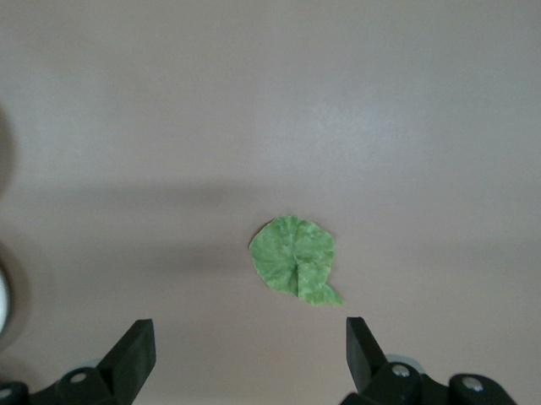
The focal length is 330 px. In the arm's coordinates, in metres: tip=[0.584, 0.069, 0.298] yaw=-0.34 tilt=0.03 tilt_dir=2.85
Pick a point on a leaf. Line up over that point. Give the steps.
Leaf: pixel (292, 249)
Going straight down, the gripper lands at: (269, 224)
Offset right in the picture ≈ 0.030 m
Offset up in the picture ≈ -0.033 m
Picture right, in the arm's axes = (cos(yaw), sin(yaw)) = (cos(-0.34), sin(-0.34)) = (0.943, -0.333)
Picture up, in the arm's axes = (-sin(yaw), cos(yaw)) = (0.333, 0.943)
Move = offset right · picture right + offset up · picture up = 0.030 · (0.943, -0.333) + (-0.033) · (0.333, 0.943) = (0.017, -0.041) m
Target = tip + move = (0.584, 0.069) + (0.017, -0.041) = (0.601, 0.028) m
Distance to move = √(0.017² + (-0.041)²) = 0.044 m
Lined up before the move (within 0.02 m)? 0.044 ≥ 0.02, so no
